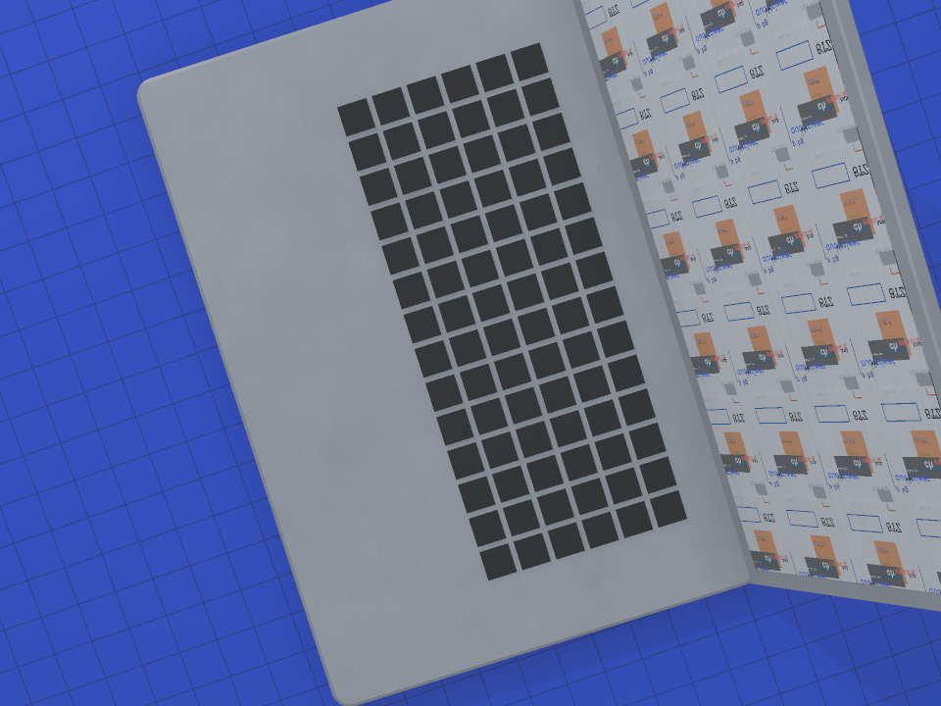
the laptop at (562, 317) depth estimate:
922 millimetres
the surface at (256, 339) camera depth:
924 millimetres
depth to the surface at (222, 205):
919 millimetres
the surface at (403, 324) depth estimate:
924 millimetres
the surface at (353, 515) depth estimate:
932 millimetres
viewer distance to the surface at (146, 53):
925 millimetres
the surface at (224, 125) camera range:
916 millimetres
